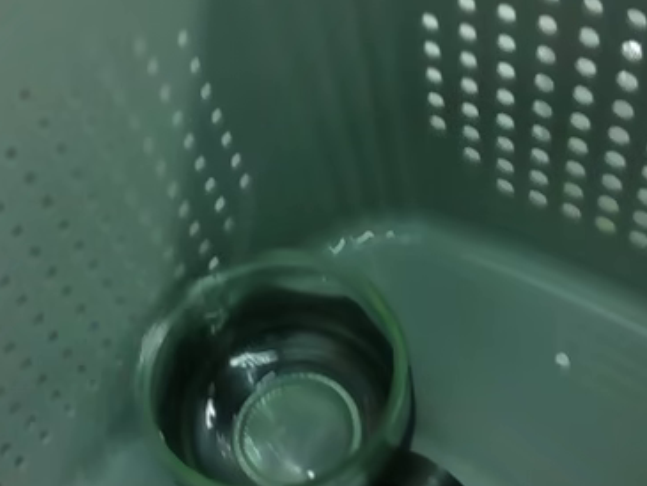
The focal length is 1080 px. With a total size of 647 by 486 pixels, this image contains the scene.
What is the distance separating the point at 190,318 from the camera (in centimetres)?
31.4

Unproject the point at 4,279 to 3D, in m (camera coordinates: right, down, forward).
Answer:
(-0.077, 0.009, 0.255)

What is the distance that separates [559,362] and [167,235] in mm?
121

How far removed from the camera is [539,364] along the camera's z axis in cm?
32.3

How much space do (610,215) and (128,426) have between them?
0.15 meters

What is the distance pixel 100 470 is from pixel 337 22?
15.3 centimetres

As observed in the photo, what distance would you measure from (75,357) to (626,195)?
0.15 meters

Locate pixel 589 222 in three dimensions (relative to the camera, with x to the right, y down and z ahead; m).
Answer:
(0.073, -0.005, 0.304)

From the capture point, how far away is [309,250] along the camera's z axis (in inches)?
13.57

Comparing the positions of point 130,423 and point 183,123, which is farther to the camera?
point 130,423

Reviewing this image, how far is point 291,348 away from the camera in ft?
1.07

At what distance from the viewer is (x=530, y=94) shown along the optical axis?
273 mm

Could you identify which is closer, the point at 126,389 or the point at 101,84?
the point at 101,84

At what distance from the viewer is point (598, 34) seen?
247 mm

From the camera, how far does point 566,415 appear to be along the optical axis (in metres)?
0.31

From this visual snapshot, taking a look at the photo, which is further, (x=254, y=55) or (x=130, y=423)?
(x=130, y=423)

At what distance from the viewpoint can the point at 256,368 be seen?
0.33m
